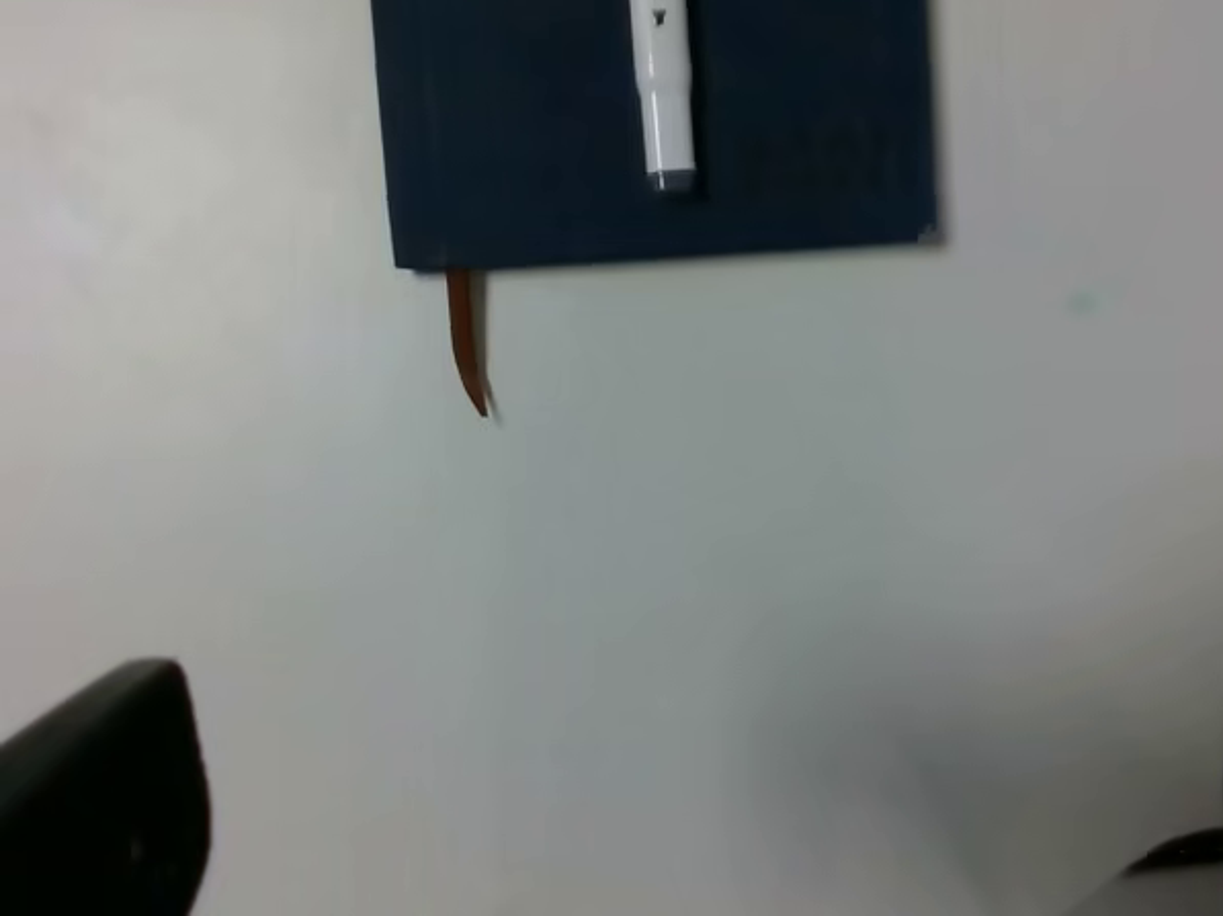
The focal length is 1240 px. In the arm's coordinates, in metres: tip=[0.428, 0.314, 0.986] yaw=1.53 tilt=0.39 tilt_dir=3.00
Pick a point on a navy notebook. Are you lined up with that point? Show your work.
Navy notebook: at (507, 95)
Going straight down, the gripper lands at: (641, 517)
Error right in the picture ≈ -0.038 m
Error up in the picture ≈ 0.122 m
Picture right, in the arm's axes = (cos(yaw), sin(yaw)) = (cos(1.53), sin(1.53)) = (0.041, 0.999)
Picture up, in the arm's axes = (-sin(yaw), cos(yaw)) = (-0.999, 0.041)
Move = error right · picture right + error up · picture up = -0.038 · (0.041, 0.999) + 0.122 · (-0.999, 0.041) = (-0.123, -0.033) m
Target = tip + move = (0.428, 0.314) + (-0.123, -0.033) = (0.305, 0.281) m
Distance to move = √((-0.123)² + (-0.033)²) = 0.127 m
Lined up (within 0.02 m)? 0.127 ≥ 0.02, so no
